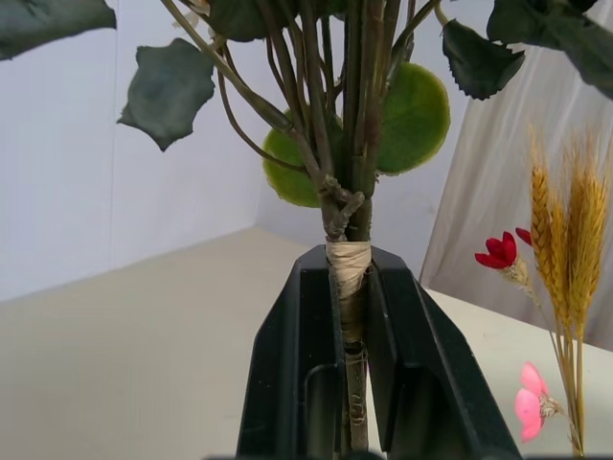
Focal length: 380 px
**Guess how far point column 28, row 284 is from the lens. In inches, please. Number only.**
18.8

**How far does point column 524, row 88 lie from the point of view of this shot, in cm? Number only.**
84.9

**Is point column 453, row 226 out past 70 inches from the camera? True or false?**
False

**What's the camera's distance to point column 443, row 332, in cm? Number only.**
6.7

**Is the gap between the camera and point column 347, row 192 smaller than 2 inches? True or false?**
False

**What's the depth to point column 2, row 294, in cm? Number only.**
45.3

